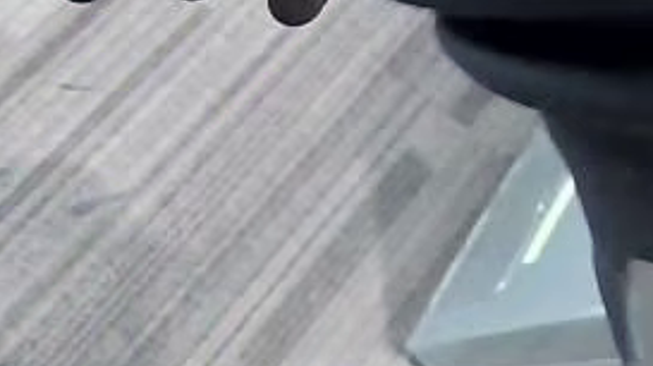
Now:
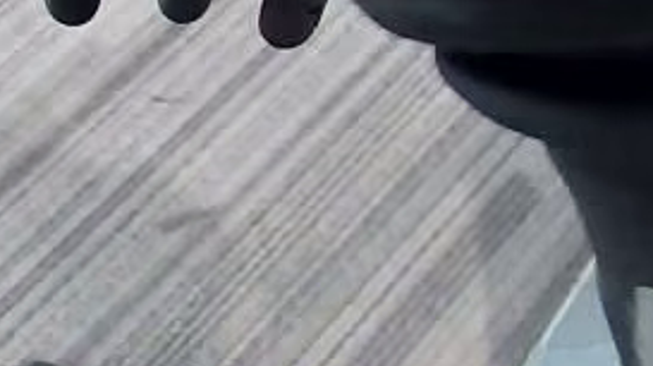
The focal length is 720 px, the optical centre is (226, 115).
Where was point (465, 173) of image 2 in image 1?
[362, 151]
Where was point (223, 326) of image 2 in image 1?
[135, 306]
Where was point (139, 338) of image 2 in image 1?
[52, 321]
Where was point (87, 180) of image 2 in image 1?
out of view
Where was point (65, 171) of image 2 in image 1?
out of view
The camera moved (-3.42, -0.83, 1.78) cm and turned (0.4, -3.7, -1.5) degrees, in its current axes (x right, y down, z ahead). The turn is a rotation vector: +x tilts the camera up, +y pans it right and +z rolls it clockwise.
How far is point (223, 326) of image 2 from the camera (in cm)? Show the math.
Same point in image 1: (135, 306)
Lens distortion: small
Corrected for the turn = (135, 306) rotated by (-0.4, 3.7, 1.5) degrees = (177, 308)
Parallax in x = 177 - 223 = -46 px
Pixels from centre = 177 - 226 = -49 px
Depth = (focal length * move right - pixels from centre * move ahead) / parallax = (720 * (-3.42) - (-49) * 1.78) / (-46) = (-2462.4 - (-87.22)) / (-46) = -2375.18 / (-46) = 51.6 cm
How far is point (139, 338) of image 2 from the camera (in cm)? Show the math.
Same point in image 1: (52, 321)
Lens distortion: small
Corrected for the turn = (52, 321) rotated by (-0.4, 3.7, 1.5) degrees = (95, 320)
Parallax in x = 95 - 139 = -44 px
Pixels from centre = 95 - 226 = -131 px
Depth = (focal length * move right - pixels from centre * move ahead) / parallax = (720 * (-3.42) - (-131) * 1.78) / (-44) = (-2462.4 - (-233.18)) / (-44) = -2229.22 / (-44) = 50.7 cm
